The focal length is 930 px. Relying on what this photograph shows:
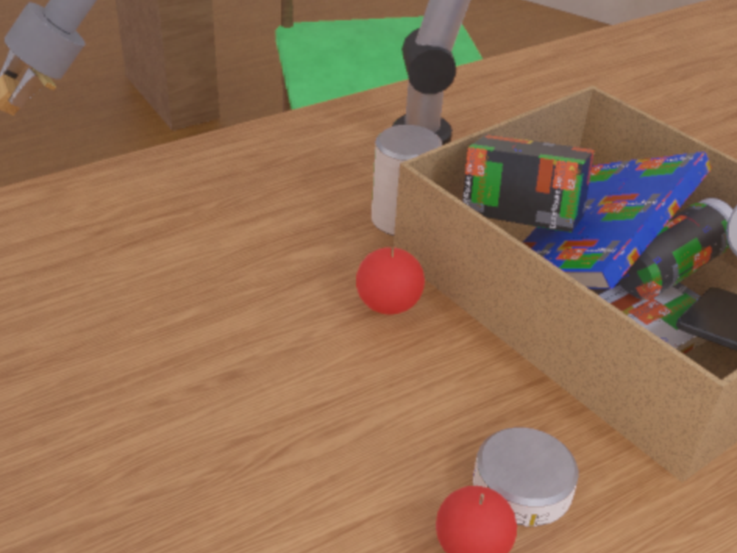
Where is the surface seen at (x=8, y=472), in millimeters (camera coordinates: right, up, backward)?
(-314, -171, -792)

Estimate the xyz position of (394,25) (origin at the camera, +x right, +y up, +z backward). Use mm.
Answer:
(58, 580, -2174)

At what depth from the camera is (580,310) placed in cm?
84.5

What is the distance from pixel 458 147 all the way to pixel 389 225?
4.75 inches

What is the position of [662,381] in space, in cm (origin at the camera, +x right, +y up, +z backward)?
(24.9, -8.9, -79.6)

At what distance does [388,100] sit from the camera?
1333 mm

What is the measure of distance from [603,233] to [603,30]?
701 mm

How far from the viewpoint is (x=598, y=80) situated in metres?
1.405

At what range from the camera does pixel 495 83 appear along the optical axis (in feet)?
4.546

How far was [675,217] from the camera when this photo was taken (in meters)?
0.984

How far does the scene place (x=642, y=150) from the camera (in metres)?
1.103

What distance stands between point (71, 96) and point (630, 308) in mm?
2248

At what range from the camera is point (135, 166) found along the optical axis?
3.857 feet

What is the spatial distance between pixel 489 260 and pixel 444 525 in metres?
0.296

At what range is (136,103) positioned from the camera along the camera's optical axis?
2.773m

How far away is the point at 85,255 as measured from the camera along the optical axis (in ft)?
3.382

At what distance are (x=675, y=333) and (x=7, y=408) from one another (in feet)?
2.141
